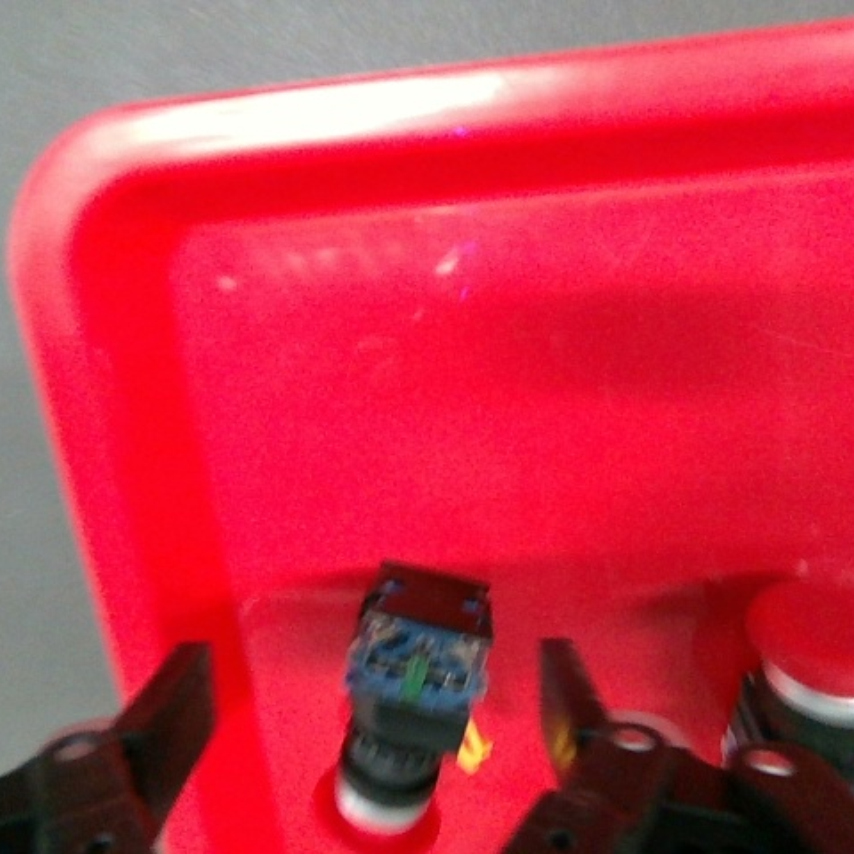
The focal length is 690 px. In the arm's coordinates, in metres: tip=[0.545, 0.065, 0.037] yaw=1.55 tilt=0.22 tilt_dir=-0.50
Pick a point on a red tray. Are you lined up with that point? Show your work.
Red tray: at (605, 333)
Going straight down, the gripper lands at: (385, 660)
Gap right in the image: about 0.055 m
Gap up in the image: about 0.081 m
Image right, in the arm's axes = (cos(yaw), sin(yaw)) = (cos(1.55), sin(1.55)) = (0.021, 1.000)
Image up, in the arm's axes = (-sin(yaw), cos(yaw)) = (-1.000, 0.021)
Move = gap right * image right + gap up * image up = 0.055 * (0.021, 1.000) + 0.081 * (-1.000, 0.021) = (-0.080, 0.057) m
Goal = tip + move = (0.545, 0.065) + (-0.080, 0.057) = (0.465, 0.122) m
Length of the move = sqrt((-0.080)^2 + 0.057^2) = 0.098 m
Lined up (within 0.02 m)? 0.098 >= 0.02, so no
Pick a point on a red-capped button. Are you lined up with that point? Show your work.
Red-capped button: at (835, 639)
Going straight down, the gripper lands at: (385, 660)
Gap right in the image: about 0.111 m
Gap up in the image: about 0.008 m
Image right, in the arm's axes = (cos(yaw), sin(yaw)) = (cos(1.55), sin(1.55)) = (0.021, 1.000)
Image up, in the arm's axes = (-sin(yaw), cos(yaw)) = (-1.000, 0.021)
Move = gap right * image right + gap up * image up = 0.111 * (0.021, 1.000) + 0.008 * (-1.000, 0.021) = (-0.006, 0.111) m
Goal = tip + move = (0.545, 0.065) + (-0.006, 0.111) = (0.539, 0.176) m
Length of the move = sqrt((-0.006)^2 + 0.111^2) = 0.111 m
Lined up (within 0.02 m)? 0.111 >= 0.02, so no
